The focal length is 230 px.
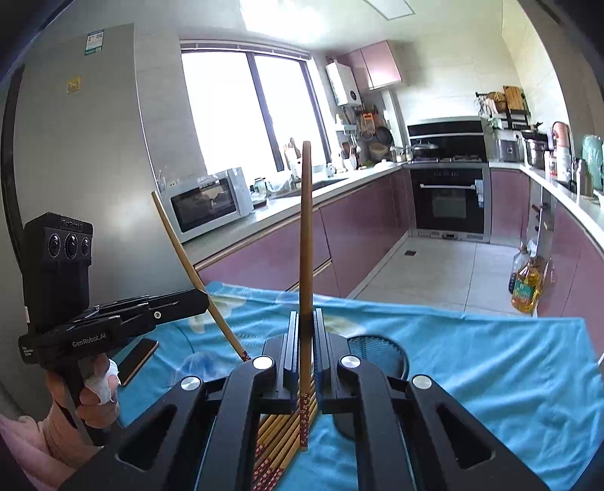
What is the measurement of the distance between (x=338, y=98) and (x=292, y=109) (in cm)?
59.2

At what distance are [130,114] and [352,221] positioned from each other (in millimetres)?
1355

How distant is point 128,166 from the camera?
1.570 feet

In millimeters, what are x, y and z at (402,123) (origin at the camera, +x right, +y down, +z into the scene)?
(1194, -1652, 2238)

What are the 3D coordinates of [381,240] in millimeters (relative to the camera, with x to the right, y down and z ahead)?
(659, -177, 1869)

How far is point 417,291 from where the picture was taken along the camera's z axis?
1.527 m

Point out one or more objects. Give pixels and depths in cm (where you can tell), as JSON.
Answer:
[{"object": "dark phone-like slab", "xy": [138, 358], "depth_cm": 39.8}, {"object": "black mesh cup", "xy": [377, 355]}, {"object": "oil bottle", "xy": [526, 286]}]

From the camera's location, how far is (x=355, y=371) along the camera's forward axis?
0.071 metres

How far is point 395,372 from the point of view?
0.633ft

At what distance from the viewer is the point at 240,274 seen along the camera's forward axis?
36.18 inches

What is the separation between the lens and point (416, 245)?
2.138 metres

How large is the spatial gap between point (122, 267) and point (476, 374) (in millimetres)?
796

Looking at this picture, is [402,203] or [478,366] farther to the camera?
[402,203]

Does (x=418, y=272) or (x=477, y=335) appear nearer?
(x=477, y=335)

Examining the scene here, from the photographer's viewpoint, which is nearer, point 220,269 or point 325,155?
point 220,269

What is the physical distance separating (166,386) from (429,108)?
3053mm

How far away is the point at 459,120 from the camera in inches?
66.82

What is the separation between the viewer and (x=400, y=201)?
82.78 inches
